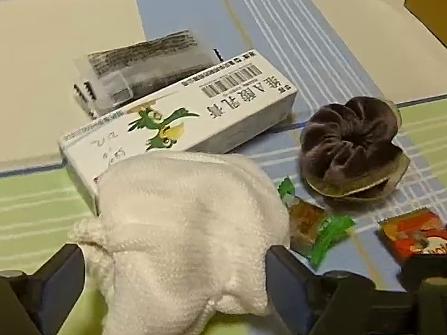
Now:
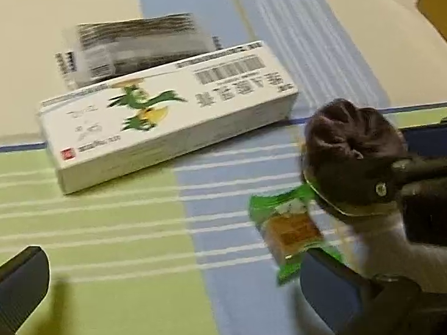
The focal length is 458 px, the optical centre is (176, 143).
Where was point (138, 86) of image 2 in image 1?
[151, 108]
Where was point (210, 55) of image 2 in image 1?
[211, 69]
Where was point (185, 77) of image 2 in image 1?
[193, 93]
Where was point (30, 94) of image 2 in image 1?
[46, 117]
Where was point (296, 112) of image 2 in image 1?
[298, 116]
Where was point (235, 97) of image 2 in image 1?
[241, 105]
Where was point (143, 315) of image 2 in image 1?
hidden
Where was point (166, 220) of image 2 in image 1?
hidden
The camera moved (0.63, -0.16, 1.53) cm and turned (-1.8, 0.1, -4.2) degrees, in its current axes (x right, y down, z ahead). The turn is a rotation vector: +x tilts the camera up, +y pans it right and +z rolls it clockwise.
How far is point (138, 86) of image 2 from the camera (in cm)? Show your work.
Match in image 1: (151, 108)
Lens distortion: small
With the camera's turn undone = (151, 108) rotated by (1.8, -0.1, 4.2) degrees = (153, 92)
Parallax in x = 153 - 138 = 15 px
Pixels from centre = 153 - 176 = -23 px
Depth = (focal length * move right - pixels from centre * move ahead) / parallax = (458 * 0.63 - (-23) * 1.53) / 15 = (288.54 - (-35.19)) / 15 = 323.73 / 15 = 21.6 cm
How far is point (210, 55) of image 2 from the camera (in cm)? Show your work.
Match in image 1: (211, 69)
Lens distortion: small
With the camera's turn undone = (211, 69) rotated by (1.8, -0.1, 4.2) degrees = (216, 57)
Parallax in x = 216 - 210 = 6 px, too small to triangulate
Depth: about 23.4 cm
